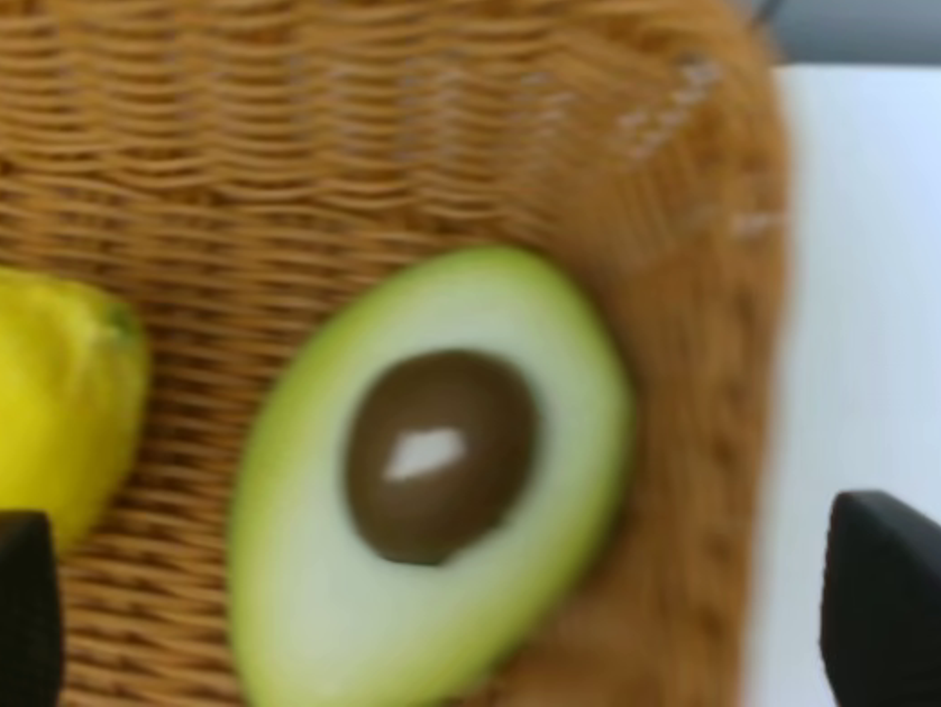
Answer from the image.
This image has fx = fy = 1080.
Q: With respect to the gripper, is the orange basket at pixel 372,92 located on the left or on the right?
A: Left, judging by the image.
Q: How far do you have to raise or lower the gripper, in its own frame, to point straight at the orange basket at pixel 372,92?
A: Should be 24 mm up.
